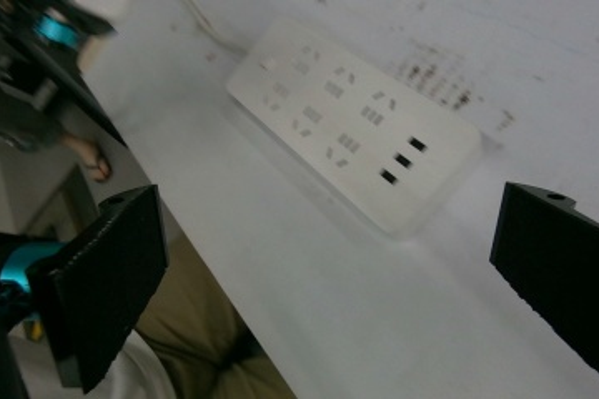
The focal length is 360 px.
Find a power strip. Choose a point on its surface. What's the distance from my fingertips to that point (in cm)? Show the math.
Where the fingertips would meet: at (321, 220), depth ≈ 11.2 cm
Power strip: at (356, 142), depth ≈ 25.8 cm
Ahead = object depth - fingertip depth = 25.8 - 11.2 = 14.6 cm
Right of the fingertips ≈ 3.7 cm
Down from the fingertips ≈ -4.7 cm
Total distance = √(ahead² + right² + down²) = √(14.6² + 3.7² + (-4.7)²) = 15.8 cm
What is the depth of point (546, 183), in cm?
22.1
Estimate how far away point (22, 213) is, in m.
1.796
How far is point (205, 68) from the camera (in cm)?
40.3
